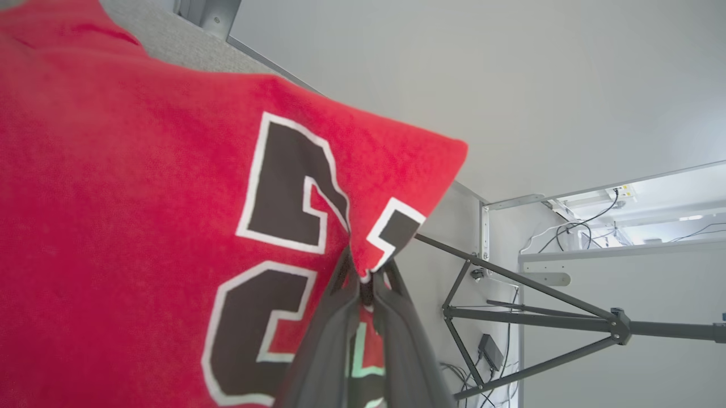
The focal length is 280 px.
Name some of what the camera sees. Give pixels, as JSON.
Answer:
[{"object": "garment", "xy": [131, 187]}]

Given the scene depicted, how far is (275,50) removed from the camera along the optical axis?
20.17 inches

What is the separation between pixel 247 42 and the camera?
1.651 ft

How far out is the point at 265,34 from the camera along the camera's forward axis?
1.583 feet
